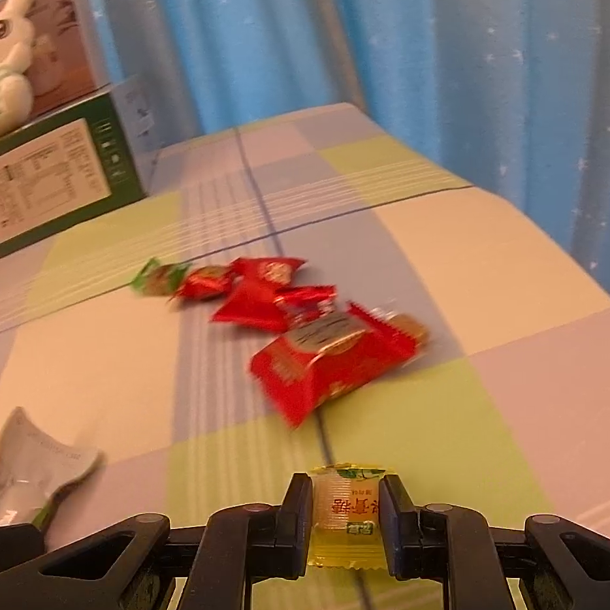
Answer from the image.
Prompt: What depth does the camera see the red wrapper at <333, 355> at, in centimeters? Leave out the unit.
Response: 21.2

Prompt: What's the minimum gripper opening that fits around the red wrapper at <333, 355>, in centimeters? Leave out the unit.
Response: 3.6

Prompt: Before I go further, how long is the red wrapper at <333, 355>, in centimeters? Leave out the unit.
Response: 7.7

